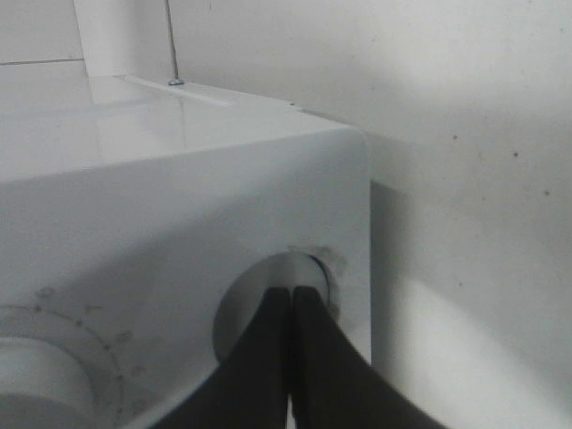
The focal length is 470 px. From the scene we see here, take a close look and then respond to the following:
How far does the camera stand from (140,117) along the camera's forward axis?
0.149m

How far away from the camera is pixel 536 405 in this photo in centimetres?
11.1

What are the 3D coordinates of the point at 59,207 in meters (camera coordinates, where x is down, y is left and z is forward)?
(-0.001, 0.042, 0.088)

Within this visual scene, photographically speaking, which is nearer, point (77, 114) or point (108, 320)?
point (108, 320)

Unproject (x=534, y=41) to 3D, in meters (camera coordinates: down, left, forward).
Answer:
(-0.034, -0.049, 0.093)

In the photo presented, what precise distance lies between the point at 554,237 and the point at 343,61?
3.31 inches

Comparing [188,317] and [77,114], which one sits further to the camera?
[77,114]

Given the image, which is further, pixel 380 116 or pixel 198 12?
pixel 198 12

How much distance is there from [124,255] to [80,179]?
0.69 inches

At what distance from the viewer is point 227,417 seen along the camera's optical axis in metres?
0.066

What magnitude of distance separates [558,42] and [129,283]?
3.80 inches

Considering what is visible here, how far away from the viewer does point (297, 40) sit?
17.4 centimetres

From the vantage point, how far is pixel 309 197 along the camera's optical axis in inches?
4.42

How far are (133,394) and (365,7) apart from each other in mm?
119

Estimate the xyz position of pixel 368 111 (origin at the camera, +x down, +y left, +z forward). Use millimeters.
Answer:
(-32, -26, 144)

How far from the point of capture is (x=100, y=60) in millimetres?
658

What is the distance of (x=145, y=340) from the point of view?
0.102 meters

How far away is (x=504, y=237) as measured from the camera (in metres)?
0.109

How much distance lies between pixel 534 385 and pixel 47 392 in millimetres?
103

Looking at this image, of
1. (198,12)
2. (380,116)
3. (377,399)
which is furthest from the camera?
(198,12)

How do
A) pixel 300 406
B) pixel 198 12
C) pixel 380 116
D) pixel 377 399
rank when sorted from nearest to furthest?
pixel 377 399, pixel 300 406, pixel 380 116, pixel 198 12

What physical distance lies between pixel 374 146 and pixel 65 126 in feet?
0.301

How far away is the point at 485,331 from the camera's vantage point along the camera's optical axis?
12.1 centimetres
